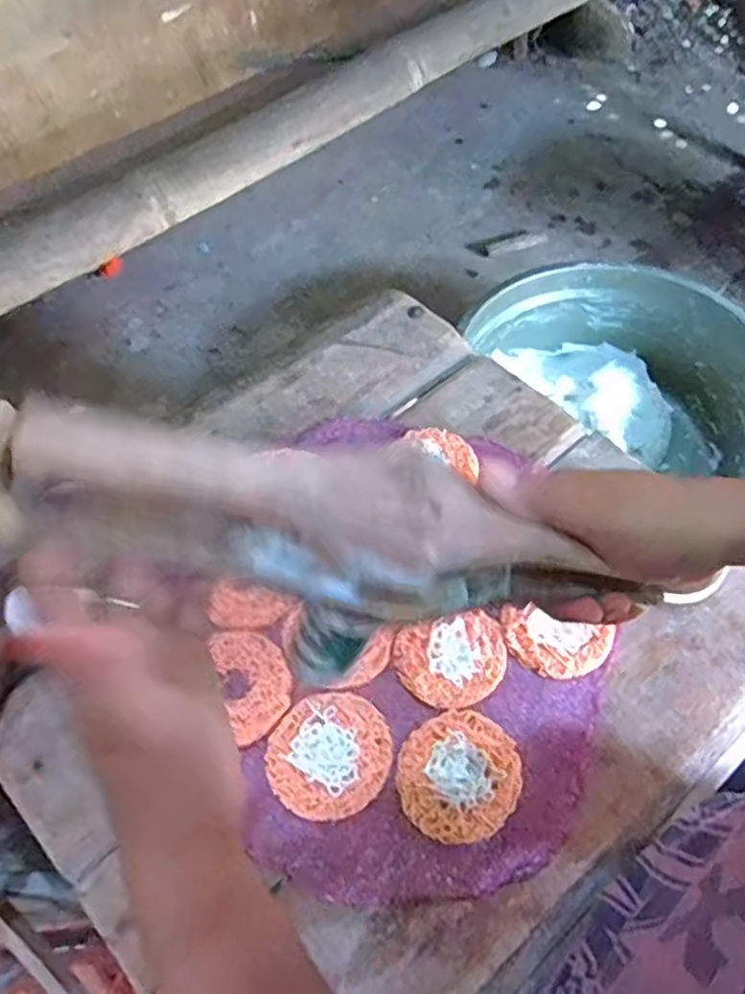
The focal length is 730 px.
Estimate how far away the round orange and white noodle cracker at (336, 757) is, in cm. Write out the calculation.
Edge pixels: (329, 691), (329, 822)
Actual size ≈ 8.7 cm
Size in pixels = 822 - 691 = 131 px
Depth = focal length * actual size / size in pixels = 730 * 8.7 / 131 = 48.5 cm
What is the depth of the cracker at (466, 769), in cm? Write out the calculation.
Edge pixels: (458, 710), (458, 845)
Actual size ≈ 8.9 cm
Size in pixels = 845 - 710 = 135 px
Depth = focal length * actual size / size in pixels = 730 * 8.9 / 135 = 48.1 cm
